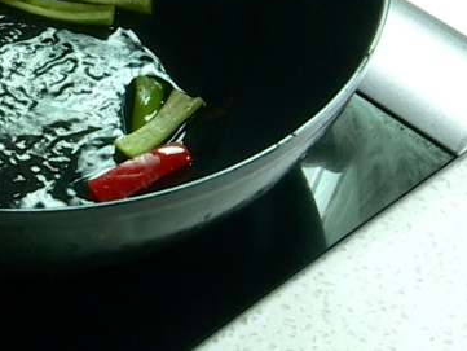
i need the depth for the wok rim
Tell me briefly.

Looks like 65.5 centimeters.

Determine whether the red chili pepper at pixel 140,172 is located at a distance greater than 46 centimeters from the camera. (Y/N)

Y

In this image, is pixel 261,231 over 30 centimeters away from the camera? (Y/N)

Y

